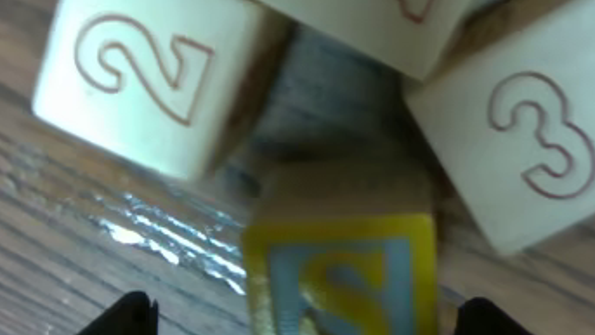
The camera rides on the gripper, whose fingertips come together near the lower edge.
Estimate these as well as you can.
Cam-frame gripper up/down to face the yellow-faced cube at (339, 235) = up
